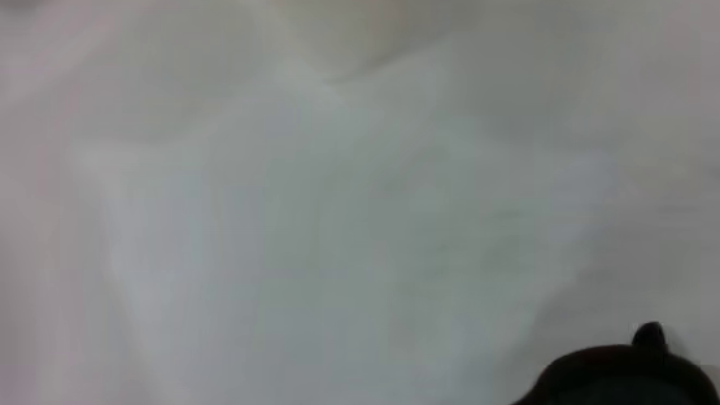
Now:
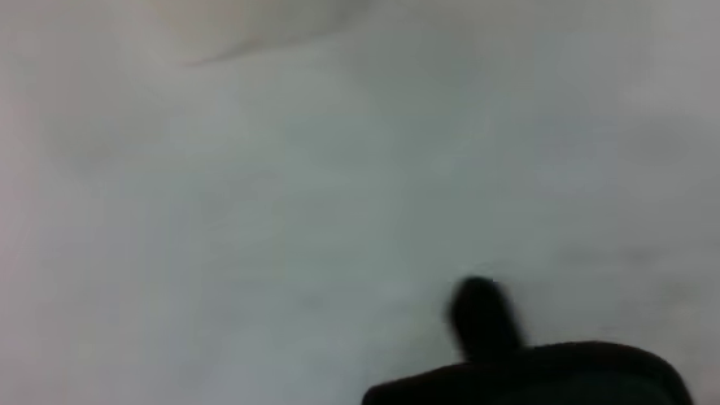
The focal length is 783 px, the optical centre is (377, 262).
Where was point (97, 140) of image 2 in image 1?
[265, 155]
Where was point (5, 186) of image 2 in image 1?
[198, 205]
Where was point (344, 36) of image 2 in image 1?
[456, 29]
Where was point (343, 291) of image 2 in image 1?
[488, 245]
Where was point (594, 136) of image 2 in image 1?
[698, 70]
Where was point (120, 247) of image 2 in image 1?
[295, 239]
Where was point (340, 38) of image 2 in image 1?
[453, 30]
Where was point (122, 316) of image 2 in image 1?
[305, 295]
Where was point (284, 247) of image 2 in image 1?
[431, 216]
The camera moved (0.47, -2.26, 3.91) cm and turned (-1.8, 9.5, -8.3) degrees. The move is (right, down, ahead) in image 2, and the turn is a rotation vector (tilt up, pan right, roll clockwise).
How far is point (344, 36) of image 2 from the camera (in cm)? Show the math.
In image 1: (456, 29)
Lens distortion: small
Corrected for the turn = (456, 29) rotated by (1.8, -9.5, 8.3) degrees = (361, 8)
Parallax in y = 8 - 36 = -28 px
Pixels from centre = 8 - 262 = -254 px
Depth = (focal length · move down - pixels from centre · move ahead) / parallax = (783 · (-2.26) - (-254) · 3.91) / (-28) = (-1769.58 - (-993.14)) / (-28) = -776.44 / (-28) = 27.7 cm
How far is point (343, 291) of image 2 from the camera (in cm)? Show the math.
In image 1: (488, 245)
Lens distortion: small
Corrected for the turn = (488, 245) rotated by (1.8, -9.5, 8.3) degrees = (361, 227)
Parallax in y = 227 - 291 = -64 px
Pixels from centre = 227 - 262 = -35 px
Depth = (focal length · move down - pixels from centre · move ahead) / parallax = (783 · (-2.26) - (-35) · 3.91) / (-64) = (-1769.58 - (-136.85)) / (-64) = -1632.73 / (-64) = 25.5 cm
